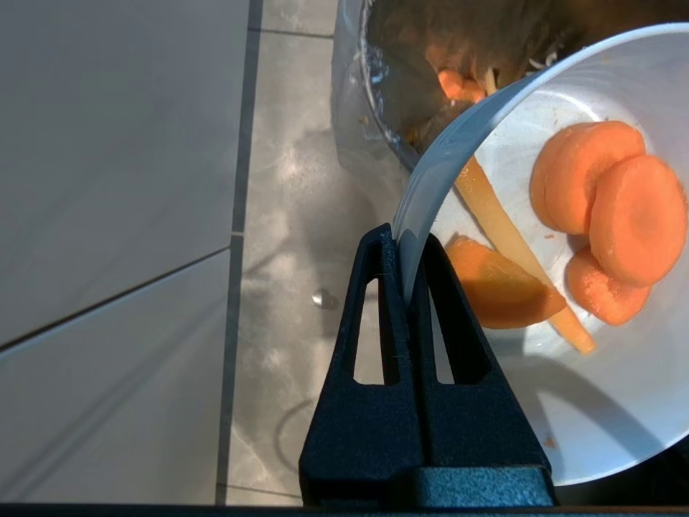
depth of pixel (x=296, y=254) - 556 mm
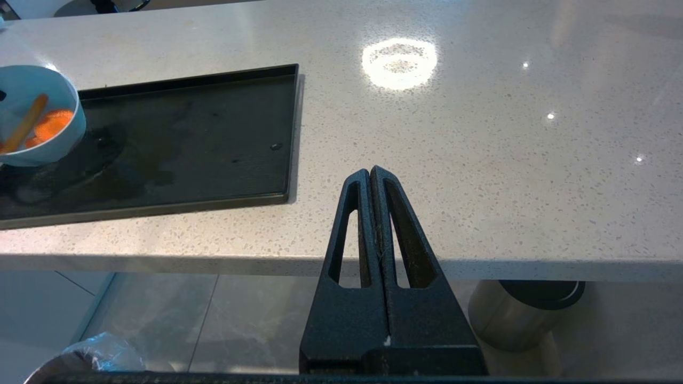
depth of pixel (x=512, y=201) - 318 mm
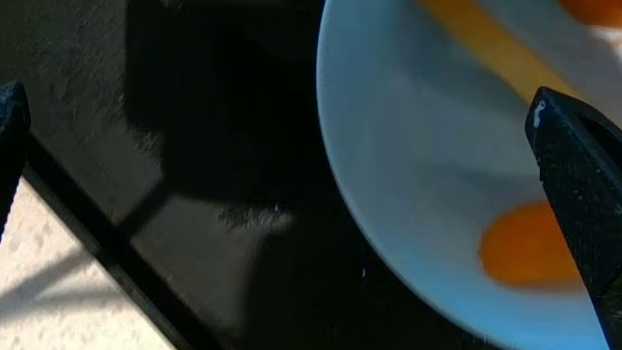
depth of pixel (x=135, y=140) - 201 mm
